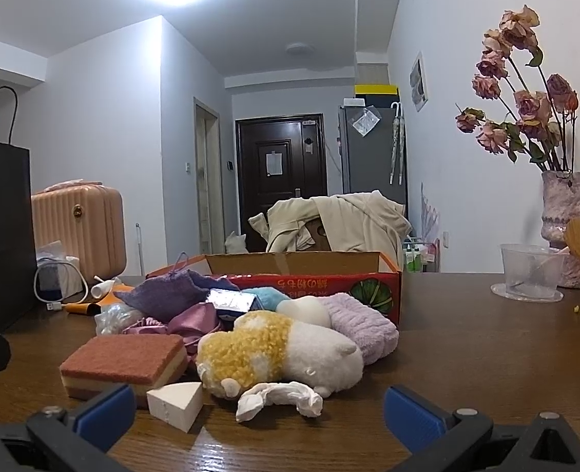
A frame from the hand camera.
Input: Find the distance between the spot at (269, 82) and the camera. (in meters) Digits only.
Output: 4.72
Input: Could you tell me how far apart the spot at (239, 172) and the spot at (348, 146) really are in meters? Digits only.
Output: 2.20
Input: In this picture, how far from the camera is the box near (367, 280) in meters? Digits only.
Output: 0.44
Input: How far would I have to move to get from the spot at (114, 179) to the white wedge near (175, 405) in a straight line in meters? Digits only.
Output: 3.17
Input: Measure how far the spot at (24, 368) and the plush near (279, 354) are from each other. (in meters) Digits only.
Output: 0.29
